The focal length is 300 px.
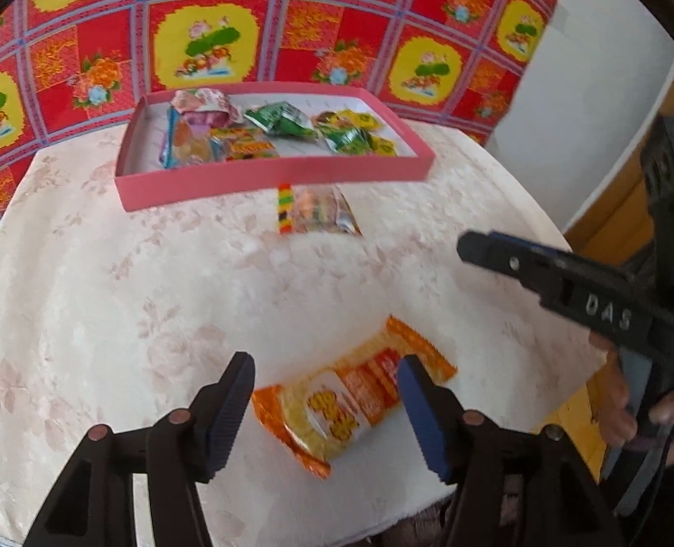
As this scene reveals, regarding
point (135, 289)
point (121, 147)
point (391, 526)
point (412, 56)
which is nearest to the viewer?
point (391, 526)

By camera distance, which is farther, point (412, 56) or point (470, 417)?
point (412, 56)

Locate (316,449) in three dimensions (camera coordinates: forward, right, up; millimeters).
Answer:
(108, -8, -74)

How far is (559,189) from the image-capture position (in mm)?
819

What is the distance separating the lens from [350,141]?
23.5cm

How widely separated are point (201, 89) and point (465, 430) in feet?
1.156

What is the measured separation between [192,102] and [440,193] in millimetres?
270

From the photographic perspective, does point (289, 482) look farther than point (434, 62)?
No

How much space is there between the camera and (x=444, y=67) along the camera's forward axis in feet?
1.091

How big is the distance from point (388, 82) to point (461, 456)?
0.421 meters

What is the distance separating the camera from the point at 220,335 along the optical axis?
14.7cm

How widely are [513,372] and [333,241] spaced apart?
0.163 meters

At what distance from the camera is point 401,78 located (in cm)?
33.9

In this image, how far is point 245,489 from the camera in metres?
0.104

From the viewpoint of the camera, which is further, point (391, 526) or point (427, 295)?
point (427, 295)

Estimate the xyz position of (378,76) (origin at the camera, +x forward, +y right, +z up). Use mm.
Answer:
(330, 59, 266)

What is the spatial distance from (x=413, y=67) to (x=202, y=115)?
0.942ft

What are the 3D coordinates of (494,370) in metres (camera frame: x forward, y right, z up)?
(0.175, 0.109, -0.066)

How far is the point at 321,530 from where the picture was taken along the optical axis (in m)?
0.099

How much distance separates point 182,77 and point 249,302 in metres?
0.278

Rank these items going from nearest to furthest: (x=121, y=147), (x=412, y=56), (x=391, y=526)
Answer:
(x=391, y=526), (x=121, y=147), (x=412, y=56)

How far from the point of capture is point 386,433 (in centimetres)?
13.6

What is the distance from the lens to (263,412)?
12.1cm
